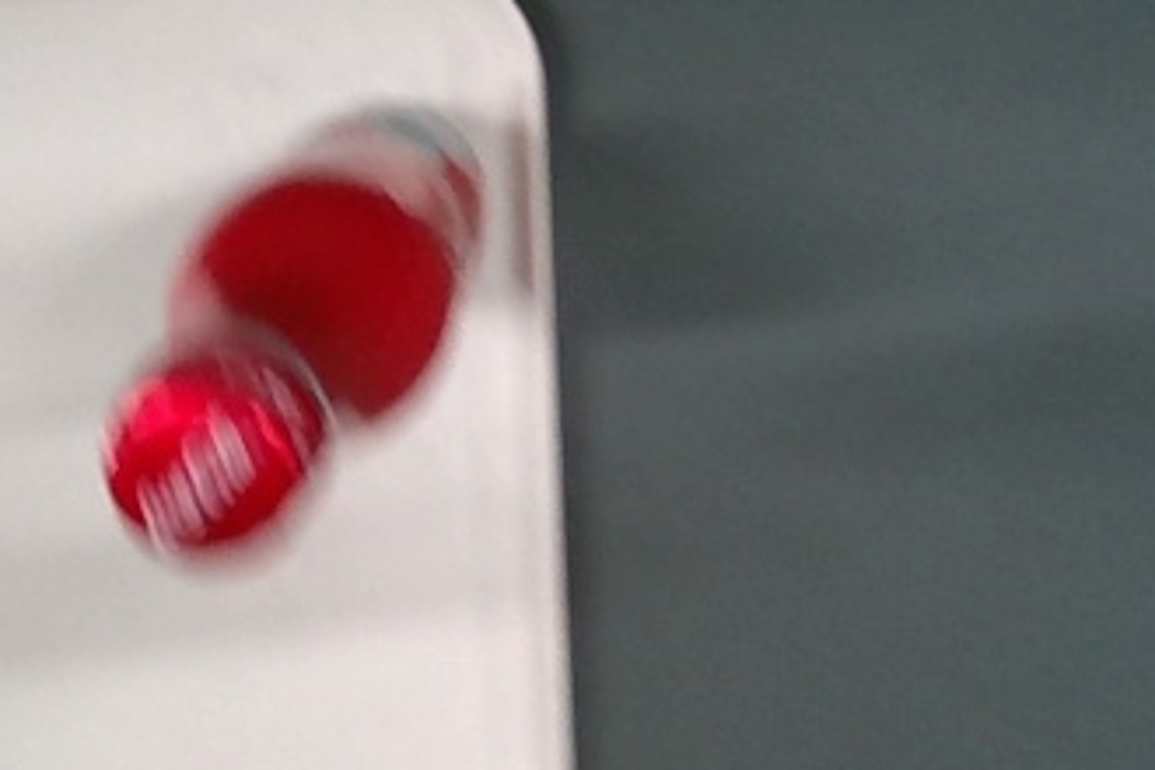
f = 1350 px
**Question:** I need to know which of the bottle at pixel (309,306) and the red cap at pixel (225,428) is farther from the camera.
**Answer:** the bottle

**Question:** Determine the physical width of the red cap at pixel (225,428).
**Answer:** approximately 32 mm

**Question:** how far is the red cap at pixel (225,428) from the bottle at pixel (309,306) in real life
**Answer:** approximately 40 mm

